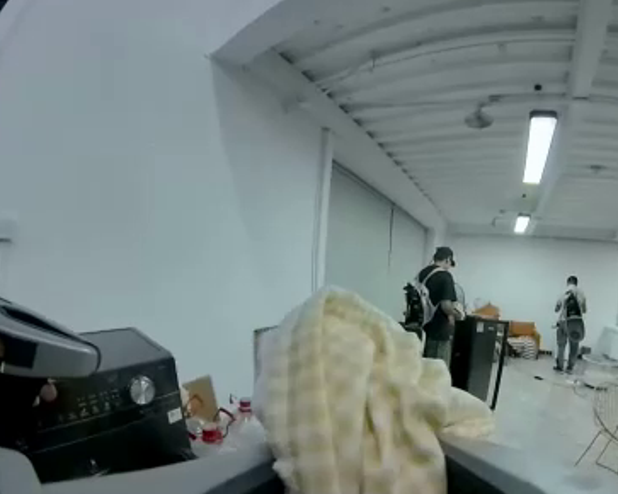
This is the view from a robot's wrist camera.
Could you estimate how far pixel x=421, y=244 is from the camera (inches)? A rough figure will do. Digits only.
182
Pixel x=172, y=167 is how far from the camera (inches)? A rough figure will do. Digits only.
52
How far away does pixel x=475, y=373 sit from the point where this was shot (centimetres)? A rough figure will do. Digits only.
197
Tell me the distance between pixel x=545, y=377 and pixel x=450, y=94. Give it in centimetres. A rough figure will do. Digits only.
394
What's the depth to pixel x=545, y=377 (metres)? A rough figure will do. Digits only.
2.37
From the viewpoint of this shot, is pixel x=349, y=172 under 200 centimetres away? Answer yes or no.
No
